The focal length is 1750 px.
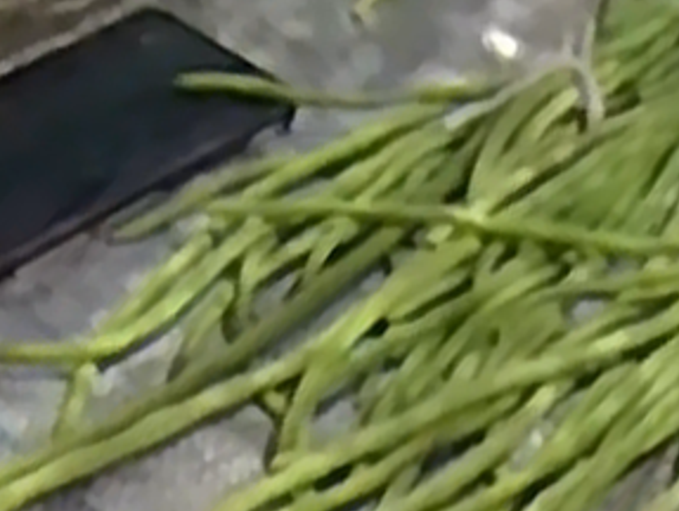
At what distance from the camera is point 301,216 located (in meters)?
0.578

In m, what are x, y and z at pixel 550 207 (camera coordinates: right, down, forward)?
(0.070, -0.016, 0.590)

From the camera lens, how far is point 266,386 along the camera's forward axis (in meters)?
0.513

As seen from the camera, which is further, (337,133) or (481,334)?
(337,133)

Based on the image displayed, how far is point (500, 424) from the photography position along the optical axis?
51.1 centimetres

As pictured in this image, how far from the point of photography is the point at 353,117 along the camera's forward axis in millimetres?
627

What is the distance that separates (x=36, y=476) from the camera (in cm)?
46.9

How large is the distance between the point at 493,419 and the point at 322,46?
0.204 m

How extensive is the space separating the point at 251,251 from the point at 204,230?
0.069ft

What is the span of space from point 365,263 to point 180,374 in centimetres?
7.8

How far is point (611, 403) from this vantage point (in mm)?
512

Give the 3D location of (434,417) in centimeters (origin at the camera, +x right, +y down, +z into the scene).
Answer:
(2.7, 4.7, 50.8)

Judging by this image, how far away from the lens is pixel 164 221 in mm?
572

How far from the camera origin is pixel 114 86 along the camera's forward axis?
710mm

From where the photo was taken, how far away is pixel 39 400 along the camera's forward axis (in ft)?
1.639

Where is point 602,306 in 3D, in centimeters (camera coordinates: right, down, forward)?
(8.2, 1.6, 55.5)

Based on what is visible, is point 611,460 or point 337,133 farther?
point 337,133

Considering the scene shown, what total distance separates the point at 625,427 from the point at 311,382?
3.59 inches

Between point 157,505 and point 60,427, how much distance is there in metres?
0.036

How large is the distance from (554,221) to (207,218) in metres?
0.115

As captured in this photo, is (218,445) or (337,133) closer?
(218,445)
